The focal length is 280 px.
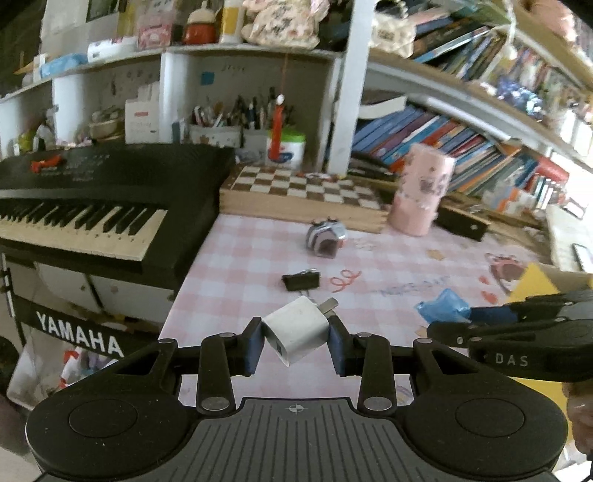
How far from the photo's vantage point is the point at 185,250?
349 millimetres

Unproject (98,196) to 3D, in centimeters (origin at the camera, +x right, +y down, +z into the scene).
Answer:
(-36.5, -10.8, 40.3)

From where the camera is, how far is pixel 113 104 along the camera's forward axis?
685 millimetres

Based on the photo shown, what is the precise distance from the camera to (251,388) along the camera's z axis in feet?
0.73

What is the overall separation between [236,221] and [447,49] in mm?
602

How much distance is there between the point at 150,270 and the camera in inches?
12.66

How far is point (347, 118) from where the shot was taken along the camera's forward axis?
0.49 meters

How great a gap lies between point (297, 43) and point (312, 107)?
0.31 metres

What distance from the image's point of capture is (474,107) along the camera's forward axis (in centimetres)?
57.3

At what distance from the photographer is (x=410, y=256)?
433mm

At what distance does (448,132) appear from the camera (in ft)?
1.87

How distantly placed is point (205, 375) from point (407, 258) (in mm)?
409

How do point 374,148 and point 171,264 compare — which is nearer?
point 171,264

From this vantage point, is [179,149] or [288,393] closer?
[288,393]

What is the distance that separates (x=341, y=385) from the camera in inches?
9.31

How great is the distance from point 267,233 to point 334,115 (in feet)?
0.93

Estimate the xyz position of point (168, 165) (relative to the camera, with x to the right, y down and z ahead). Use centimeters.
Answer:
(-25.1, -17.4, 47.6)

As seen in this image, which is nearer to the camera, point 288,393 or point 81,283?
point 288,393

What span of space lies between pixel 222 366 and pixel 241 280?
261 mm

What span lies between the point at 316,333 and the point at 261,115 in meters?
0.65

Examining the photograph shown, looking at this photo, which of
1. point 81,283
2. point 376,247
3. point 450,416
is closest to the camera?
point 450,416

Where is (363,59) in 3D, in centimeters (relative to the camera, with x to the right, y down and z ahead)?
(12.3, -37.0, 41.7)

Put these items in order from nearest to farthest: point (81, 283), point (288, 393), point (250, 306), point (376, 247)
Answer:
point (288, 393) < point (250, 306) < point (376, 247) < point (81, 283)
